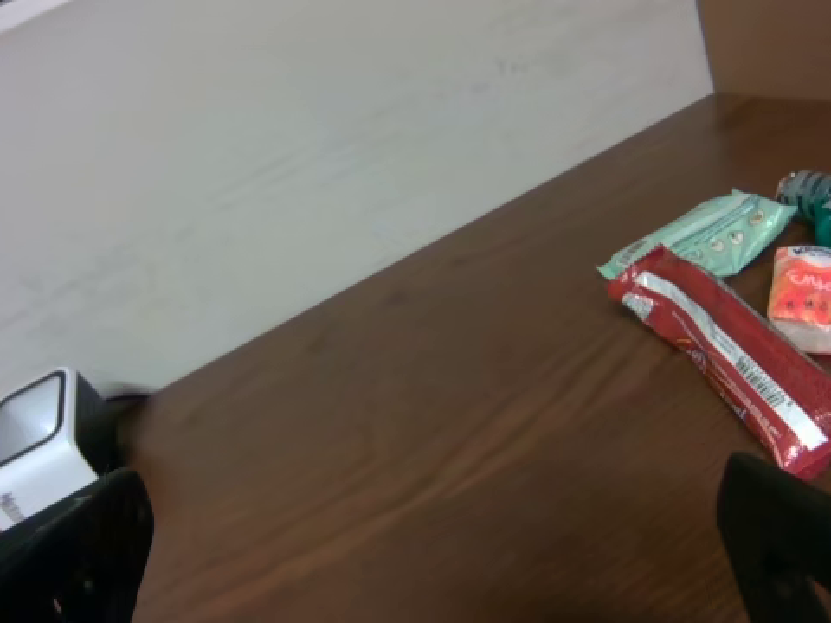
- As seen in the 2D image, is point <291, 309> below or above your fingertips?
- Point <291, 309> appears above the fingertips in the 2D image.
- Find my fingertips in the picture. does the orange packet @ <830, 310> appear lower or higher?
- In the picture, the orange packet @ <830, 310> appears higher than the fingertips.
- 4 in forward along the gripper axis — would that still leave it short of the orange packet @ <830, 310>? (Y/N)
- Y.
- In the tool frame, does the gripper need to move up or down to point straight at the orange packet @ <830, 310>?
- It's down.
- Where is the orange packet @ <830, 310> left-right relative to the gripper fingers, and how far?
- It comes to 202 mm to the right.
